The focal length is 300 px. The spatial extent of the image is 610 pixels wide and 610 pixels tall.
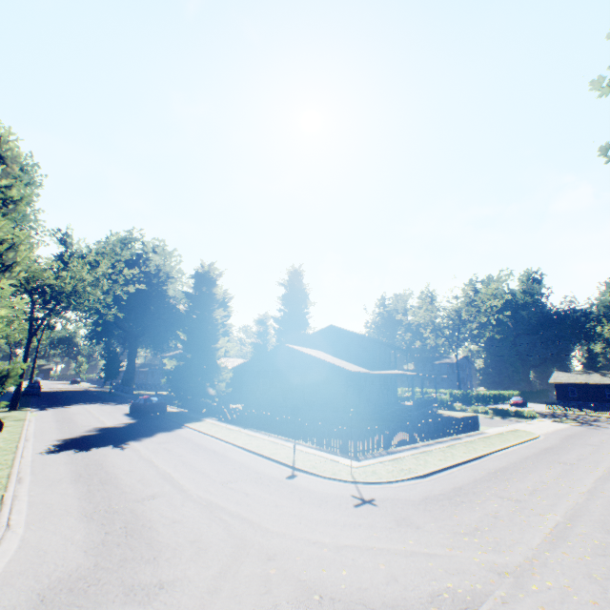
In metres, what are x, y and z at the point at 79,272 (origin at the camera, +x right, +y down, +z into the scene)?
(-21.39, -3.12, 28.94)

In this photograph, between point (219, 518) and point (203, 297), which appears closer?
point (219, 518)

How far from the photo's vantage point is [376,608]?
5059mm

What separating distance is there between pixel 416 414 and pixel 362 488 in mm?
17903

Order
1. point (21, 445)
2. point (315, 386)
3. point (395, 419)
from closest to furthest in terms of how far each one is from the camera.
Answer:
point (21, 445) → point (315, 386) → point (395, 419)

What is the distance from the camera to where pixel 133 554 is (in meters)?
6.34

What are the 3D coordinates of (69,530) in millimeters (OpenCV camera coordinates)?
(-5601, 5352, 7242)

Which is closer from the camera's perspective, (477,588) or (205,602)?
(205,602)

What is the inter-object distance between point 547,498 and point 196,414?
26163mm

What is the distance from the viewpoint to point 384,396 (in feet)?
120

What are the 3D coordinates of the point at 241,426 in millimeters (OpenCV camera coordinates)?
(-4650, 8915, 22375)

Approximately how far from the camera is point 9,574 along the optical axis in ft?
18.4

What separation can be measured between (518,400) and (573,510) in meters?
52.1

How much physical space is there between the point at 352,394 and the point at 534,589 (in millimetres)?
22142

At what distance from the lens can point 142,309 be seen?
52844mm

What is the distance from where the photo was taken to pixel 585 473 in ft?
44.1

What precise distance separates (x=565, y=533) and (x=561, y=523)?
2.17 feet

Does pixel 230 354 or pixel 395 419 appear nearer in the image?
pixel 395 419

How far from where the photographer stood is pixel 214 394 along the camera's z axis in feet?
96.5

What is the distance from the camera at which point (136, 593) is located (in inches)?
205

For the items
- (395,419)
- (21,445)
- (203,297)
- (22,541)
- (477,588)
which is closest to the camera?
(477,588)

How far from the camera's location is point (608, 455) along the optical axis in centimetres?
1719

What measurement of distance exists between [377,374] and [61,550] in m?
25.4
